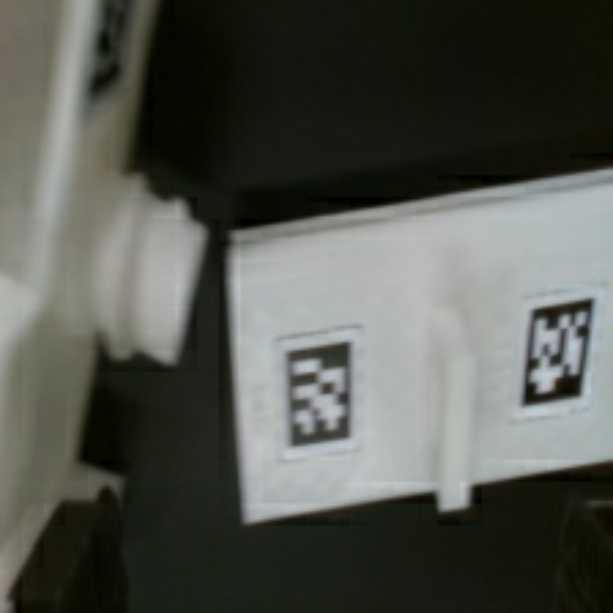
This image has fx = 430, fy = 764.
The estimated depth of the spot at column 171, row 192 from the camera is 5.1 inches.
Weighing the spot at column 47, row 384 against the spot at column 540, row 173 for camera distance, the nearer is the spot at column 47, row 384.
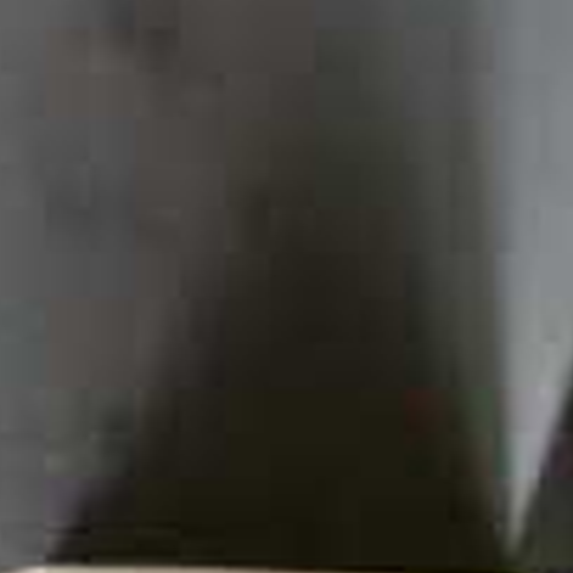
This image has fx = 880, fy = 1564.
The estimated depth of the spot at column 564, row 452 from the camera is 8.3 inches.
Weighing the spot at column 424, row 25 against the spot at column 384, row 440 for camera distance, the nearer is the spot at column 424, row 25.
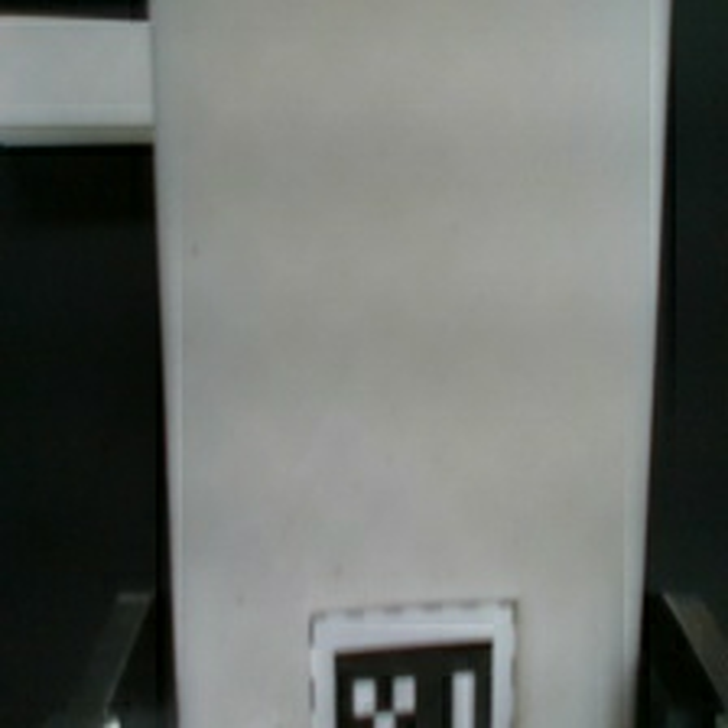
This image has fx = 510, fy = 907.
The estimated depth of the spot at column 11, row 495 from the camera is 8.1 inches.
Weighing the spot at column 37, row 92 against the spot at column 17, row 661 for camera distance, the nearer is the spot at column 37, row 92.
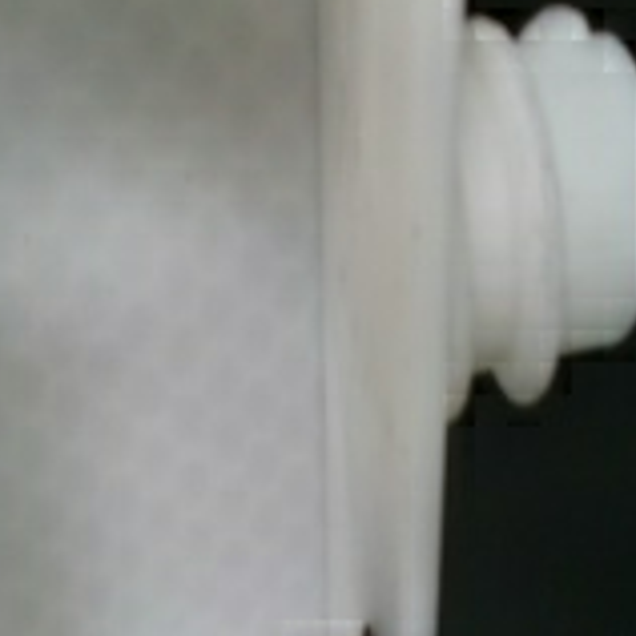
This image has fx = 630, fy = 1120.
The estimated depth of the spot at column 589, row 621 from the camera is 5.3 inches.
